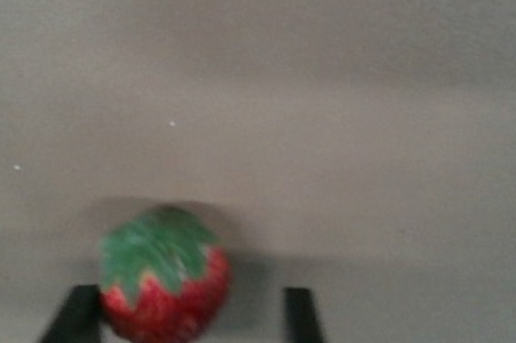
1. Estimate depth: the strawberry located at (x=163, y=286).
5.6 inches
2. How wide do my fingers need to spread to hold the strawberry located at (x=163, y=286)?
1.2 inches
